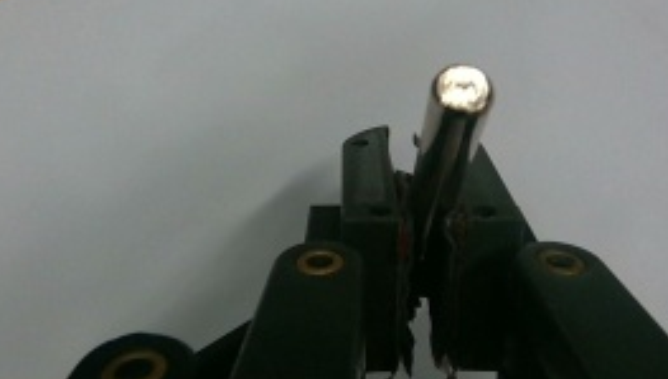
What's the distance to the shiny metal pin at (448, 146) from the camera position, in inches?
The shiny metal pin at (448, 146) sits about 3 in away.
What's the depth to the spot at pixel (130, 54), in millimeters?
Roughly 141 mm.
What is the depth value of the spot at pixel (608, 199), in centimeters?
Close to 12 cm.
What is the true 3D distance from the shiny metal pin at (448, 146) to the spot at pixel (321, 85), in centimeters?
Close to 7 cm.
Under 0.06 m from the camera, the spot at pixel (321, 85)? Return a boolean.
False
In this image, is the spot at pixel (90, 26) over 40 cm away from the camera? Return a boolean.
False
